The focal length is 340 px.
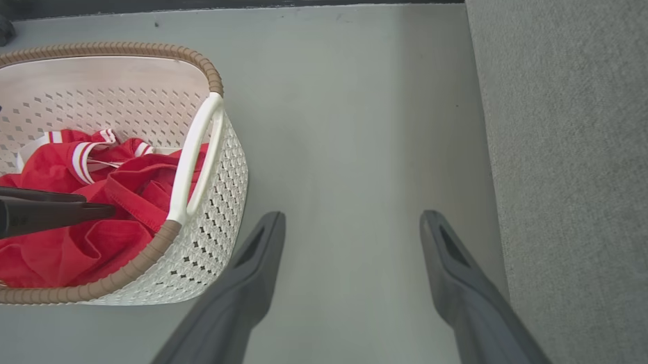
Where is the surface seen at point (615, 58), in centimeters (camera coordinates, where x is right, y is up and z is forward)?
(11.8, 5.1, 12.7)

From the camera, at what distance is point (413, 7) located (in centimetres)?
52.5

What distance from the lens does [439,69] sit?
46.2 centimetres

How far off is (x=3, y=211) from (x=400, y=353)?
31.3cm

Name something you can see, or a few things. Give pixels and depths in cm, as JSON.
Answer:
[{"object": "basket", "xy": [212, 242], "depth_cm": 30.2}]

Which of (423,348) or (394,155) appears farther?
(394,155)

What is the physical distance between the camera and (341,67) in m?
0.49

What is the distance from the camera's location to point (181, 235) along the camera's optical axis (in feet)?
0.81

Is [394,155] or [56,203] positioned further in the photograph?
[394,155]

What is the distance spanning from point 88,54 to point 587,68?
0.41m

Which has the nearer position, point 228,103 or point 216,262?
point 216,262

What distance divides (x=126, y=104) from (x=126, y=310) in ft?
0.74

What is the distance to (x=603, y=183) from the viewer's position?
0.413 ft

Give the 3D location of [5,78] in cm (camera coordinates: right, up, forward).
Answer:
(-32.2, 10.5, 37.5)

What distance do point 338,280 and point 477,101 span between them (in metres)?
0.29

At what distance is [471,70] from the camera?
451mm

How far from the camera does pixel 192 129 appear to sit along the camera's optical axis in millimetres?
254

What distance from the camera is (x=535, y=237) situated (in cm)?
17.6
